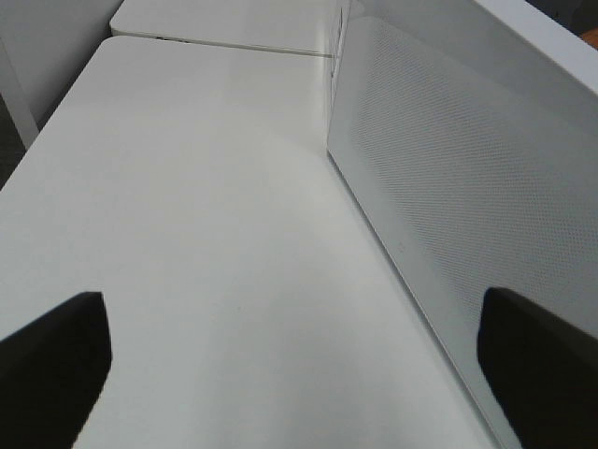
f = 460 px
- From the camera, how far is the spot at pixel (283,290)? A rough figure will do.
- 40cm.
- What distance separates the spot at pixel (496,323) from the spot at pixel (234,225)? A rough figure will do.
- 35cm.
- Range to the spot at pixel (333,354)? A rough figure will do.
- 37cm.
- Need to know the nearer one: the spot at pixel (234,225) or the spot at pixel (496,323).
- The spot at pixel (496,323).
